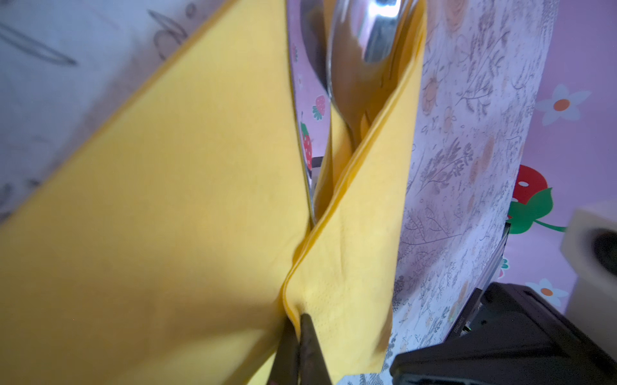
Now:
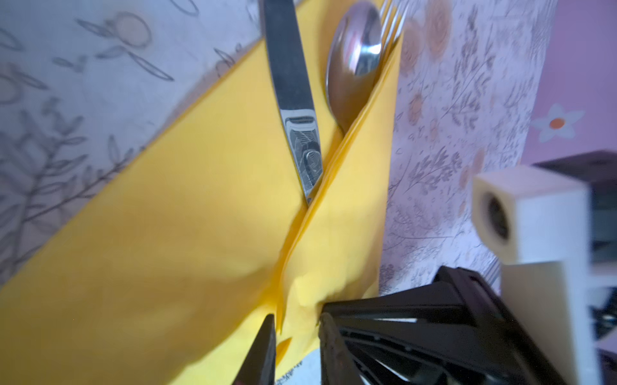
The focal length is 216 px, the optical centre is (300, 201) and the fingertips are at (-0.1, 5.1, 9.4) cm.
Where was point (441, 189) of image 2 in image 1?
[452, 186]
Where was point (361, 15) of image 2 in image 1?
out of view
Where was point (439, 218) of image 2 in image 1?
[449, 217]
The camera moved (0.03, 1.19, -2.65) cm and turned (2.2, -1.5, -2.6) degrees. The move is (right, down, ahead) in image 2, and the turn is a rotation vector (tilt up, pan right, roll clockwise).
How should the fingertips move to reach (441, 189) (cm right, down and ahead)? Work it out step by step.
Same point in image 1: (452, 186)
Lens distortion: small
With the camera's turn undone = (452, 186) rotated by (-2.2, 1.5, 2.6) degrees = (461, 201)
Disparity in x = 461 - 441 = 20 px
Pixels from centre = 461 - 300 = 161 px
Depth = (focal length * move right - pixels from centre * move ahead) / disparity = (216 * 0.03 - 161 * (-2.65)) / 20 = (6.48 - (-426.65)) / 20 = 433.13 / 20 = 21.7 cm
Right of the camera = (x - centre x) * depth / focal length = (441 - 300) * 21.7 / 216 = 14.2 cm
Down from the camera = (y - centre y) * depth / focal length = (189 - 201) * 21.7 / 216 = -1.2 cm
Offset = (right, down, depth) - fingertips = (14.2, -1.2, 21.7) - (-0.1, 5.1, 9.4) = (14.3, -6.3, 12.3) cm
Between the fingers? no
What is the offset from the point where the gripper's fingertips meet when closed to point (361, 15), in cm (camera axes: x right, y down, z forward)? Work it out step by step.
Same point in image 1: out of view, so can't triangulate
Depth by eye ≈ 8.9 cm
Right of the camera ≈ 2.5 cm
Down from the camera ≈ -7.2 cm
Offset = (right, down, depth) - fingertips = (2.5, -7.2, 8.9) - (-0.1, 5.1, 9.4) = (2.6, -12.3, -0.5) cm
Between the fingers? no
